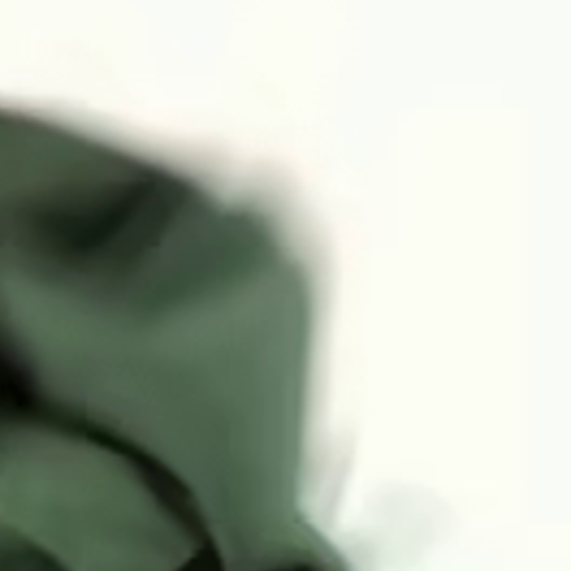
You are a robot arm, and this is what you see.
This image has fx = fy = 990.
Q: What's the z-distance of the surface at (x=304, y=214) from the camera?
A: It's 12.7 inches away.
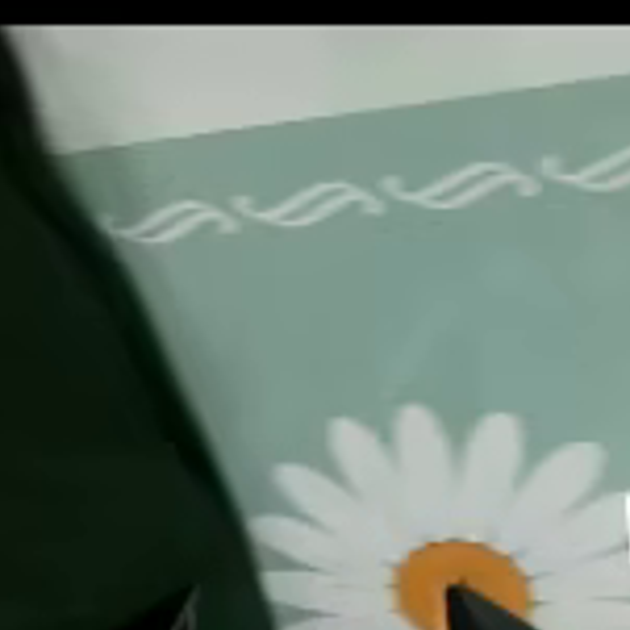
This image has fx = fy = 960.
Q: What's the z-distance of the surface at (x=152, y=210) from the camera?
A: It's 9.2 inches away.
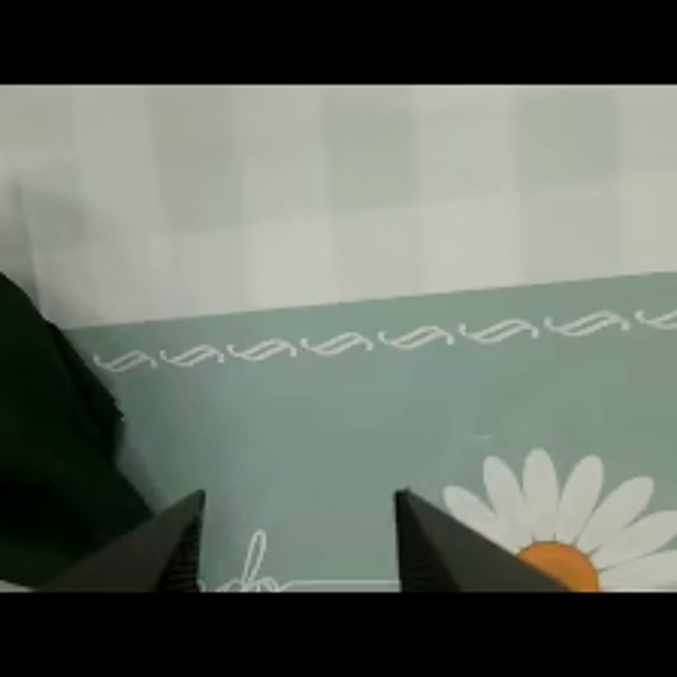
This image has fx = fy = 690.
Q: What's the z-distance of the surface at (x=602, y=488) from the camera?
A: It's 11.5 inches away.
